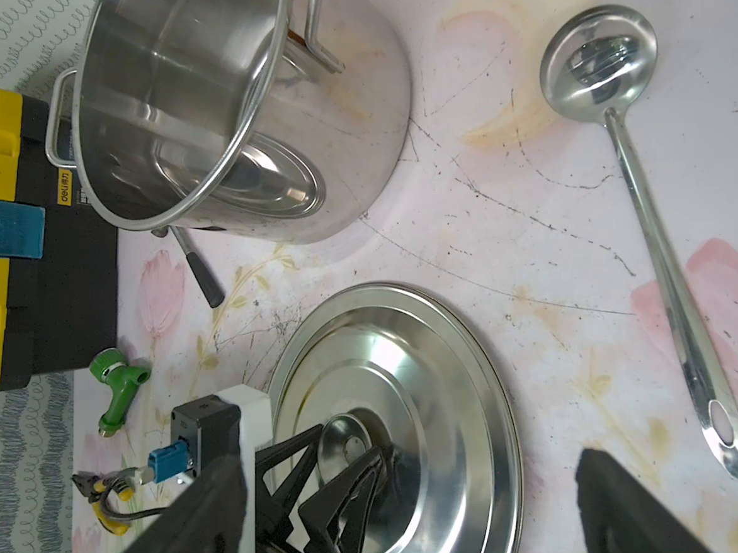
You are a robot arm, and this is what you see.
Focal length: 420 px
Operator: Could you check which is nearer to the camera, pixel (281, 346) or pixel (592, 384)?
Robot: pixel (592, 384)
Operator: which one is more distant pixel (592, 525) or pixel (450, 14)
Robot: pixel (450, 14)
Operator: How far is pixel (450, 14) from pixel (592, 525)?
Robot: 38.8 centimetres
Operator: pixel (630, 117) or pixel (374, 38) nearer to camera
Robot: pixel (630, 117)
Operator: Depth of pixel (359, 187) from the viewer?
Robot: 36.7 centimetres
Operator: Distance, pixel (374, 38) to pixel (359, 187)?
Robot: 11.5 centimetres
